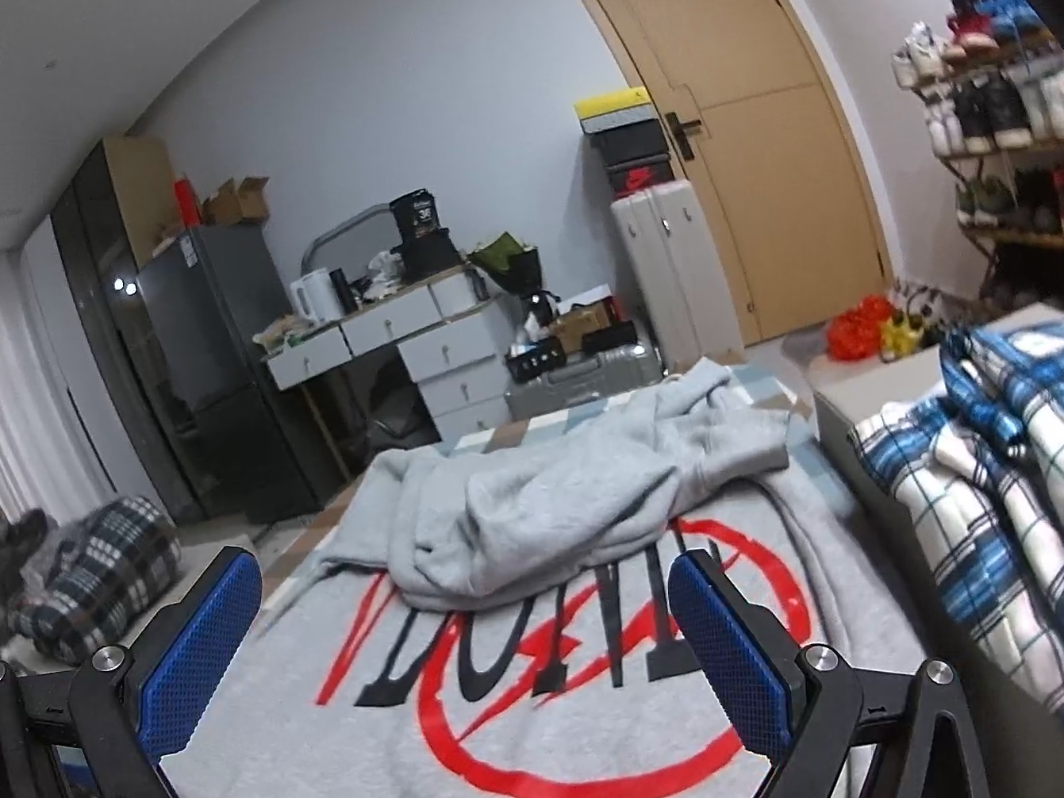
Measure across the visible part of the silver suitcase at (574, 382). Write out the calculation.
Real size ≈ 46.0 cm
Opposite edges: (507, 402), (659, 358)
Apparent size = √((659 − 507)² + (402 − 358)²) = 158 px
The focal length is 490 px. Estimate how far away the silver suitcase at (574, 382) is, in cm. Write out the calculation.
Depth = focal length × real size / apparent size = 490 × 46.0 / 158 = 142.7 cm
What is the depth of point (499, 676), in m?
0.278
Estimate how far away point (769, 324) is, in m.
1.740
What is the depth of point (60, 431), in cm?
215.6
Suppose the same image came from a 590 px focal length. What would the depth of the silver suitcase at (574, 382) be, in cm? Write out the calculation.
Depth = focal length × real size / apparent size = 590 × 46.0 / 158 = 171.8 cm
